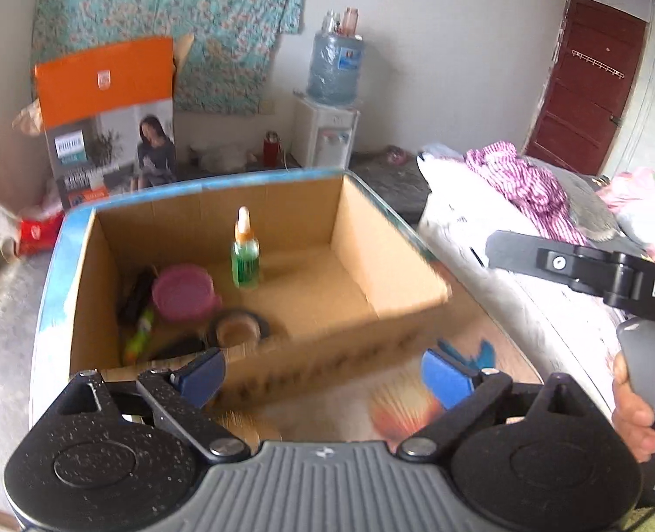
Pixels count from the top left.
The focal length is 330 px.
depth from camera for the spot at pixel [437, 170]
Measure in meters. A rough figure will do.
The camera is 0.66 meters from the spot at pixel [437, 170].
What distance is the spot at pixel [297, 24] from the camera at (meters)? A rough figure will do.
Roughly 1.34 meters.
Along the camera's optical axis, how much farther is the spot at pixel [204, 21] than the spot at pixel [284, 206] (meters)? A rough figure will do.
Looks like 0.75 meters.
